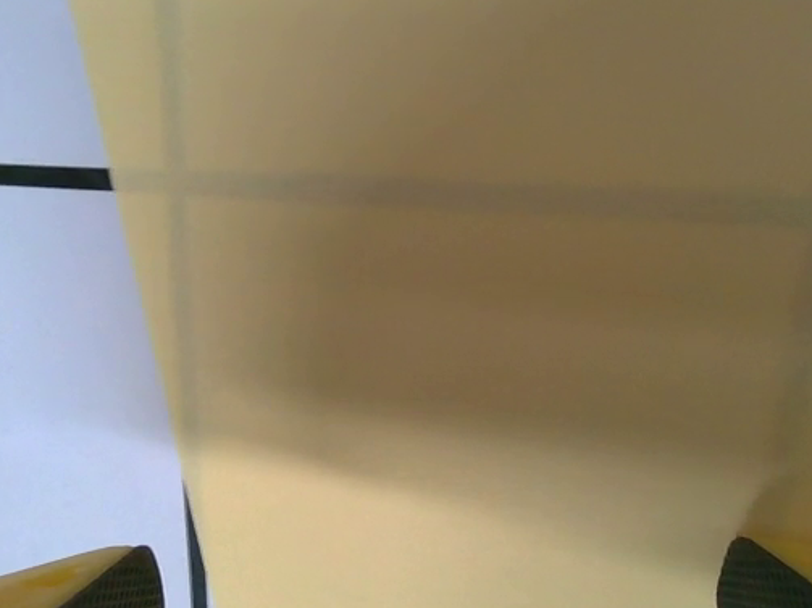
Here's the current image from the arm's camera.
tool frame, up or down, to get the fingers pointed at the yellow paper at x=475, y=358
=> Up.
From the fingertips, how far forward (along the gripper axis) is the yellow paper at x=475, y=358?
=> 0.9 inches.
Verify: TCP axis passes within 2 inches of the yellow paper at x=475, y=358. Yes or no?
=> Yes.
